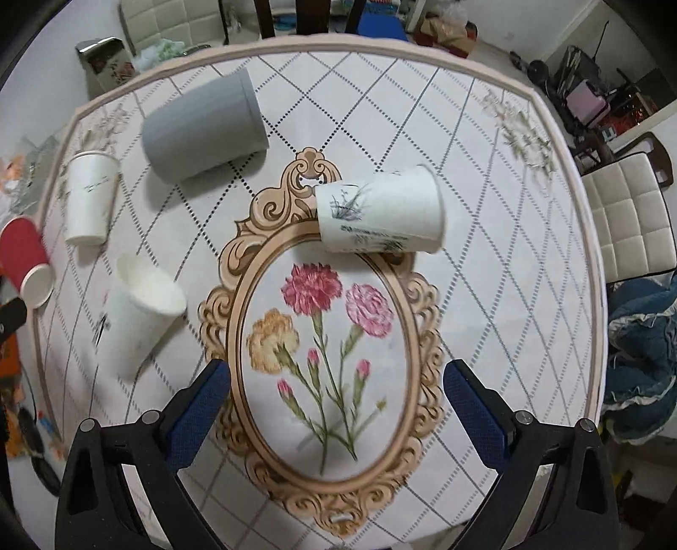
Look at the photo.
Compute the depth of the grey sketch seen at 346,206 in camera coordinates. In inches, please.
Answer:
around 6.8 in
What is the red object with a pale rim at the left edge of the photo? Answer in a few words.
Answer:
A red cup
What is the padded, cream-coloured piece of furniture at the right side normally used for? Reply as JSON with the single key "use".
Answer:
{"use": "sitting on"}
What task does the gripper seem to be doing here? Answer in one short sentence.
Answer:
It seems to be picking up or arranging cups on a table.
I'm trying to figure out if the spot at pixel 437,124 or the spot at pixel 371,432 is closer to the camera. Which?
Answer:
the spot at pixel 371,432
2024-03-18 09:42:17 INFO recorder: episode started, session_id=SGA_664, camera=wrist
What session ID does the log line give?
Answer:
SGA_664
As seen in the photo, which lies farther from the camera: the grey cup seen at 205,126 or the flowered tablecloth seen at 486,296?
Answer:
the flowered tablecloth
